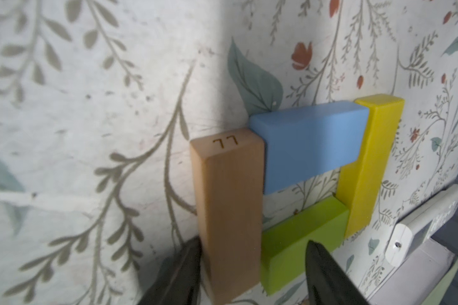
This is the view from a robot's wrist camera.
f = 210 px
1. Give me the side offset to the spare tan block at (228, 209), measured from the fingertips. In cm, please. Tell me briefly.
Should be 1 centimetre left.
2. Say the depth of the spare tan block at (228, 209). In cm, please. Tell me briefly.
It's about 8 centimetres away.
